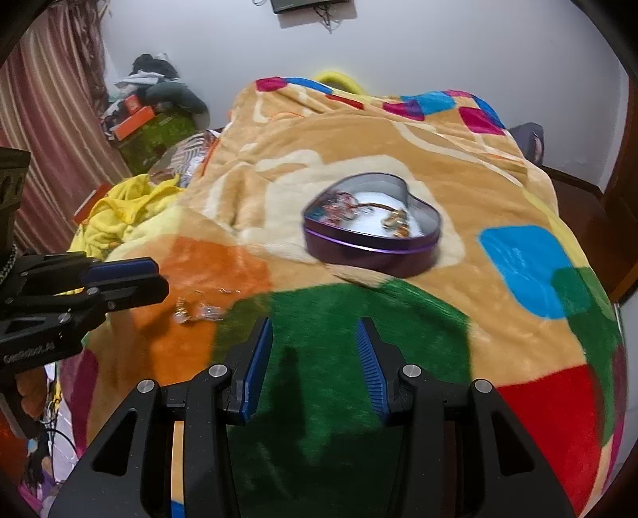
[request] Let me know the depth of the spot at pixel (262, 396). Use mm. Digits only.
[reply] 120
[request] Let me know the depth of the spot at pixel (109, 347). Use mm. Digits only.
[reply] 134
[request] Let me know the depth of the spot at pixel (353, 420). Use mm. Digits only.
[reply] 105
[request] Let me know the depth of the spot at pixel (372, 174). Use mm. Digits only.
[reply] 210
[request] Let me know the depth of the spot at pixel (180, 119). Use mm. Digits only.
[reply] 1305
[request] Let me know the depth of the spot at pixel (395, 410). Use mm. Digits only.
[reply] 64
